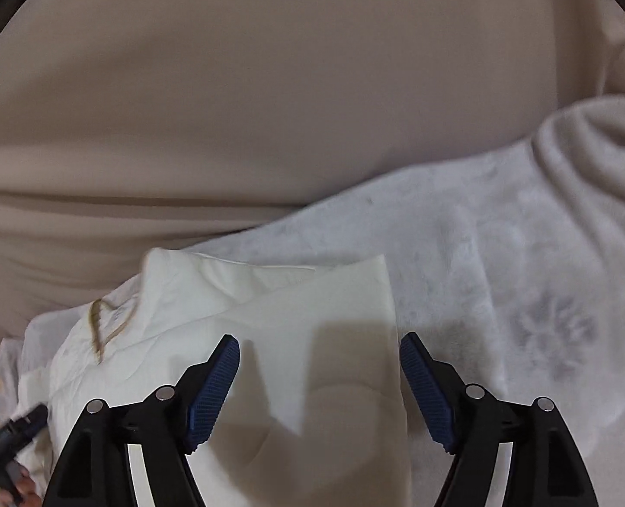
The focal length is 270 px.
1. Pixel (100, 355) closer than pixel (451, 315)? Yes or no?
No
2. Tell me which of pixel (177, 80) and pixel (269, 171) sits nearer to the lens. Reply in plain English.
Pixel (177, 80) and pixel (269, 171) differ in depth, and the closer of them is pixel (177, 80).
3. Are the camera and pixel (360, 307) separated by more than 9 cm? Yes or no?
Yes
